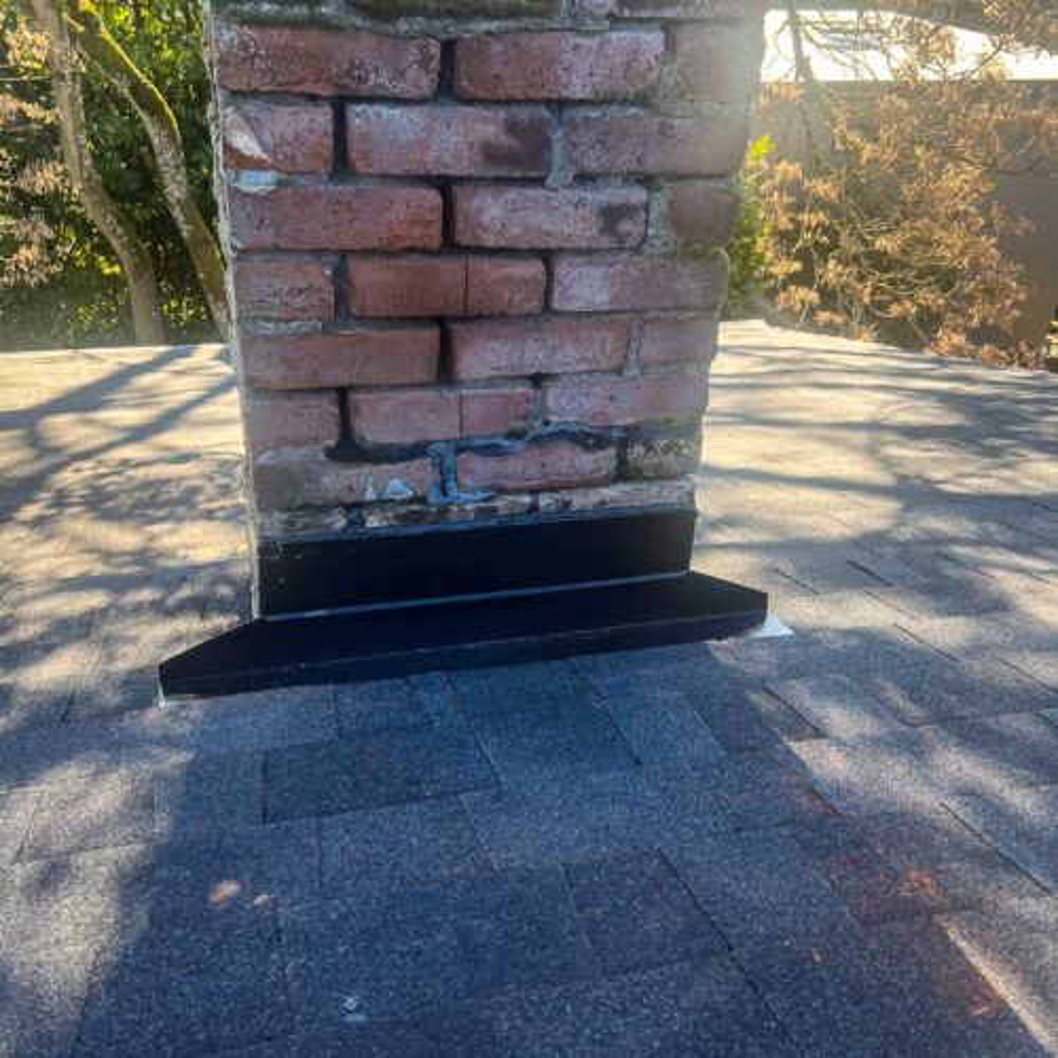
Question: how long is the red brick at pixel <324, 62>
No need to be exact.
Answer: 0.2 m

